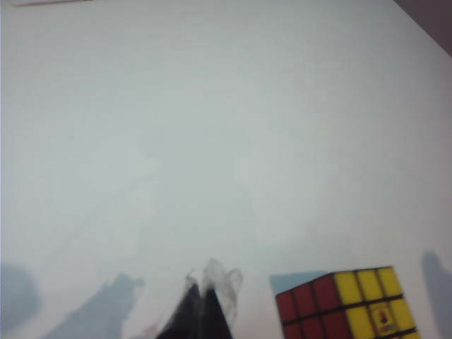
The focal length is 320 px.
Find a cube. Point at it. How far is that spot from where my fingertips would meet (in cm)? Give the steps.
Where the fingertips would meet: at (200, 298), depth: about 9.5 cm
Cube: at (358, 304), depth: about 18.2 cm
Forward = object depth - fingertip depth = 18.2 - 9.5 = 8.7 cm
Right of the fingertips: about 8.0 cm
Down from the fingertips: about 3.7 cm
Total distance = sqrt(forward^2 + right^2 + down^2) = sqrt(8.7^2 + 8.0^2 + 3.7^2) = 12.4 cm
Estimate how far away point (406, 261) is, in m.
0.314
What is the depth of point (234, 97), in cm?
31.4
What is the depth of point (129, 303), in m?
0.177
